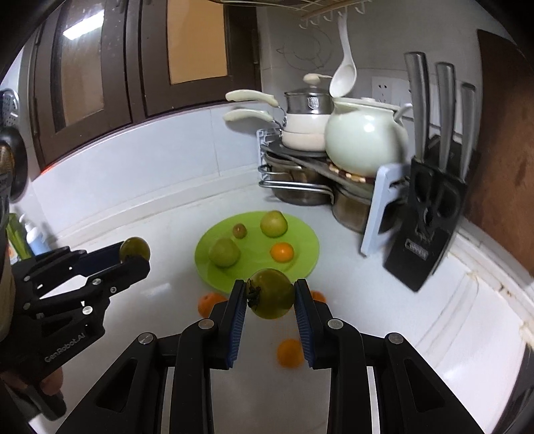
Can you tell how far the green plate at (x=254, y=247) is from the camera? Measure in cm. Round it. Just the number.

38

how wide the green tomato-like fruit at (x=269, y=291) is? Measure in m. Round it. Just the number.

0.03

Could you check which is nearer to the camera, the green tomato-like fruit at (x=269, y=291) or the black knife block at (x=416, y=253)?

green tomato-like fruit

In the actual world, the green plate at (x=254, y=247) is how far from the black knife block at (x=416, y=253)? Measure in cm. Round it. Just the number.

28

